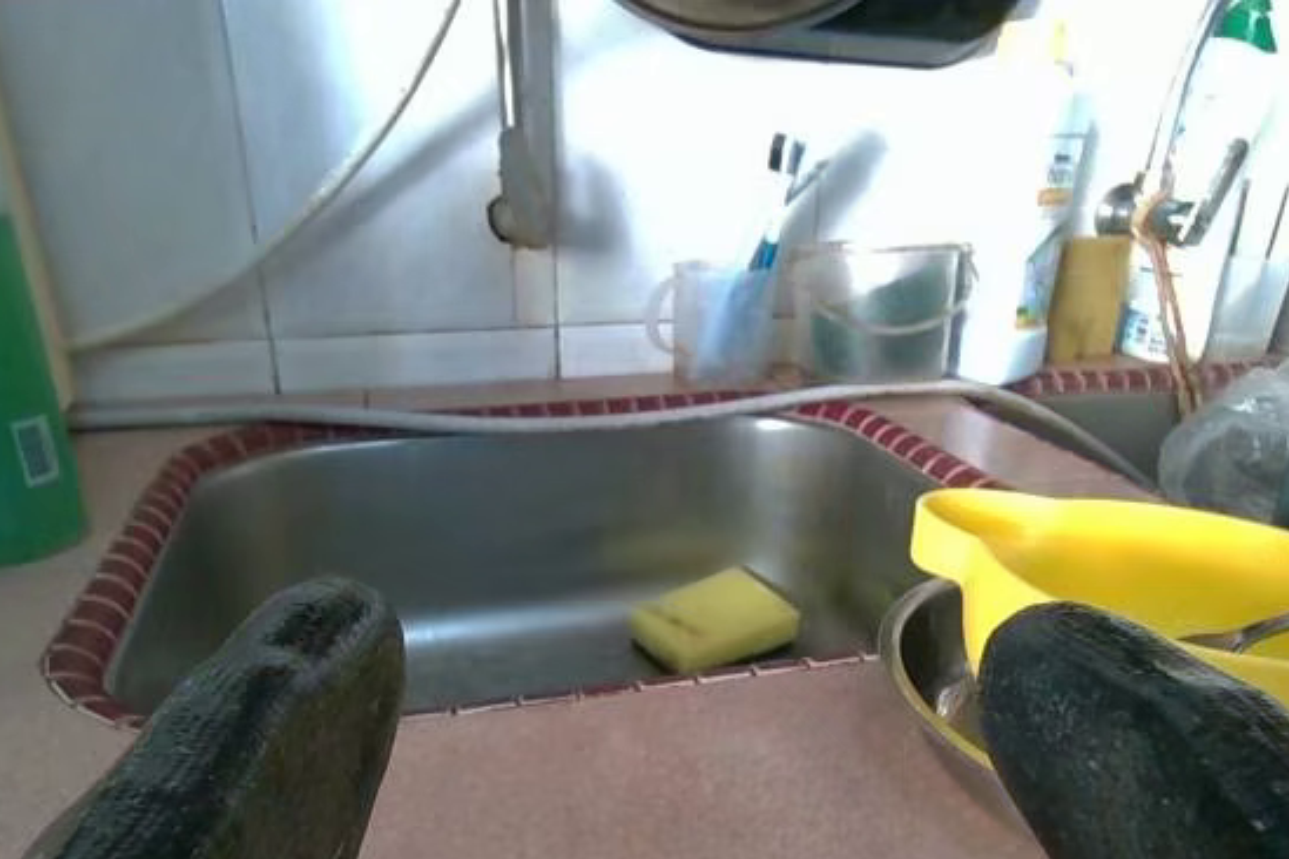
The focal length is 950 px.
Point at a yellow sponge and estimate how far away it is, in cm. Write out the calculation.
Position in the image: (714, 620)
Opposite edges: (641, 651), (784, 598)
Size in the image = √((784 - 641)² + (651 - 598)²) = 153 px
True size ≈ 10.4 cm
Depth = focal length × true size / size in the image = 950 × 10.4 / 153 = 64.6 cm
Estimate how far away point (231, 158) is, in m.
0.57
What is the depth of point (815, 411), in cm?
62.5
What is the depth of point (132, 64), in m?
0.54
